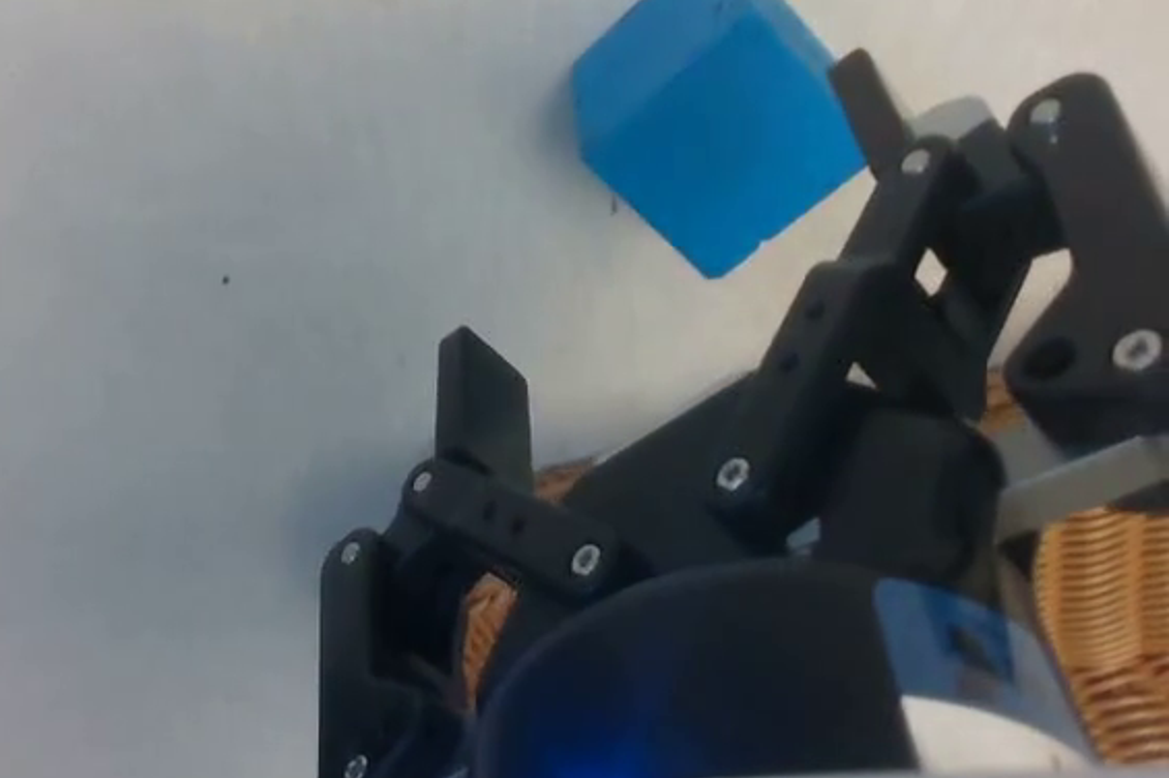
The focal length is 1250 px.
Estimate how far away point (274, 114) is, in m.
0.333
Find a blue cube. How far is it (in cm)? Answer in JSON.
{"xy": [710, 121], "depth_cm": 27.5}
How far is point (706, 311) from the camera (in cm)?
37.0
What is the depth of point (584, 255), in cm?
35.9
